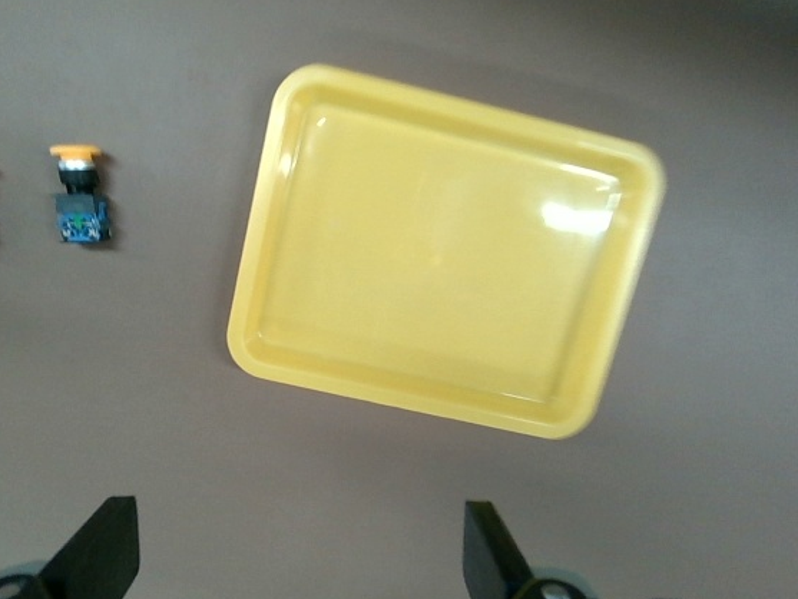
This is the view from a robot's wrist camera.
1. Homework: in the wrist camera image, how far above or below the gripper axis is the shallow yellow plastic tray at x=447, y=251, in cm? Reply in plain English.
In end-effector coordinates, the vertical delta from the gripper's pointing axis to the shallow yellow plastic tray at x=447, y=251 is 7.3 centimeters up.
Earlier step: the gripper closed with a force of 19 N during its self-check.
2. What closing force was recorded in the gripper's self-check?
The recorded closing force was 19 N.
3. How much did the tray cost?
I can't tell the tray's price from a photo.
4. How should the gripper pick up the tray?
Grip it by its raised rim.
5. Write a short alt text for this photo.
An empty yellow tray and a small push-button-like part with an orange top lie on a grey surface in front of a gripper.
